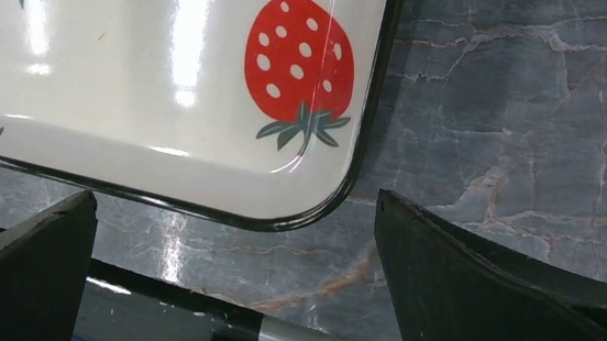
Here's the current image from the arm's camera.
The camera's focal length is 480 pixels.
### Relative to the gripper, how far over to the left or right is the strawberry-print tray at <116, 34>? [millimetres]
left: 50 millimetres

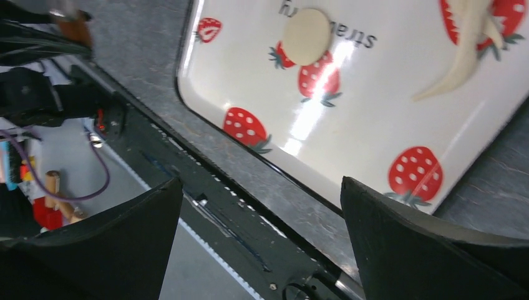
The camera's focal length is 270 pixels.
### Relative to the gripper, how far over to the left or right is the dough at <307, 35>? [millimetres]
right: 47 millimetres

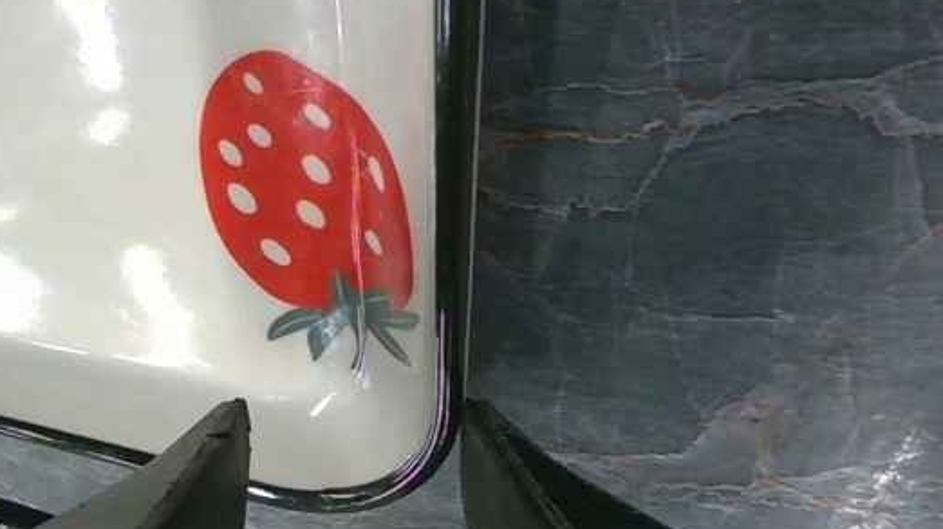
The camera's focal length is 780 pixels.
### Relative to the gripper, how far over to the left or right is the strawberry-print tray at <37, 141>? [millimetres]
left: 62 millimetres

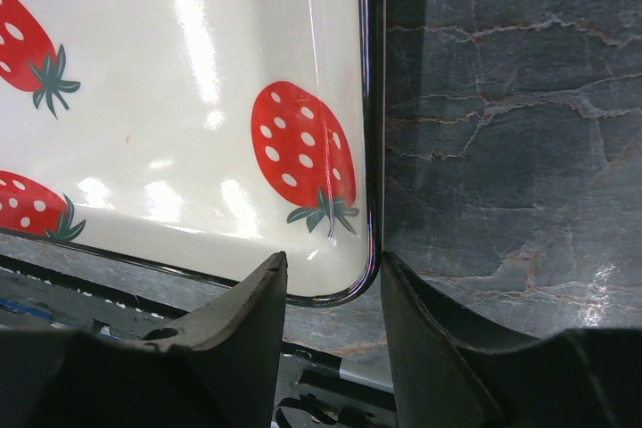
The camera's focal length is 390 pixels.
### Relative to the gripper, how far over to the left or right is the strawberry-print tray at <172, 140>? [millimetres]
left: 67 millimetres

